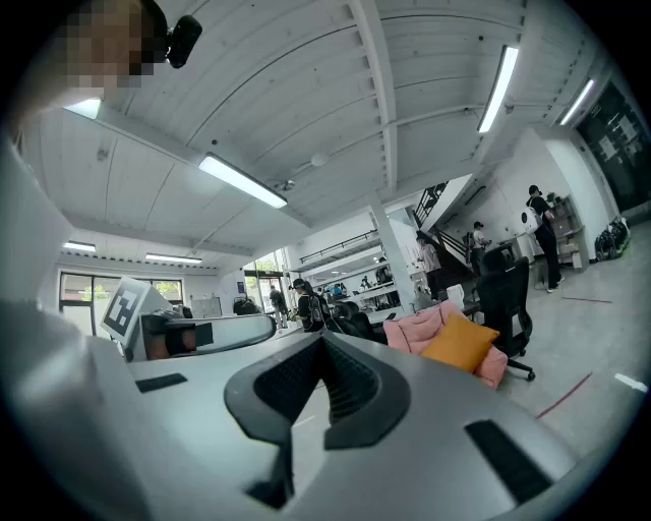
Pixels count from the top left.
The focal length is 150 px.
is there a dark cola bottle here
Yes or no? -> No.
